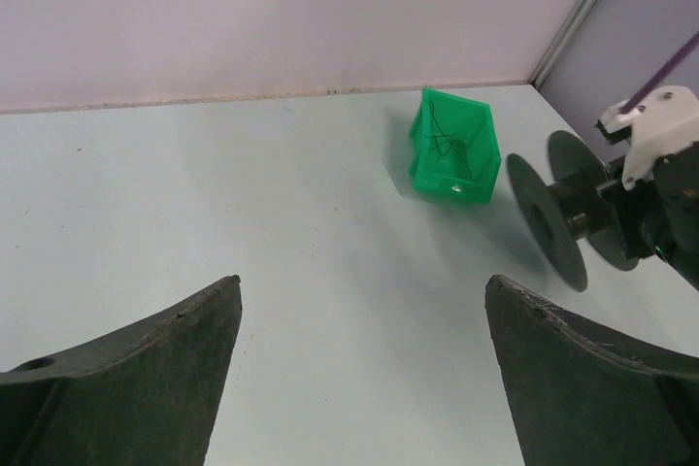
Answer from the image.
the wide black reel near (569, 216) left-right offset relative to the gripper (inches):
right: 8.7
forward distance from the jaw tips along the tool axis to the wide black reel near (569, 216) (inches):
8.9
